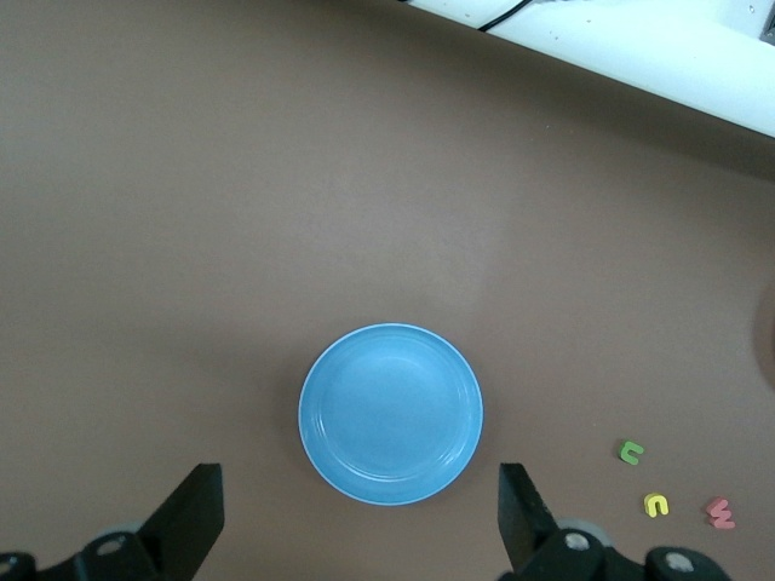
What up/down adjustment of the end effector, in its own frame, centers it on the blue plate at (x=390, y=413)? 100 mm down
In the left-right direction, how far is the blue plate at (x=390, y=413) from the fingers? 9 mm to the right
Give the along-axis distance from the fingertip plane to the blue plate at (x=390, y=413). about 350 mm
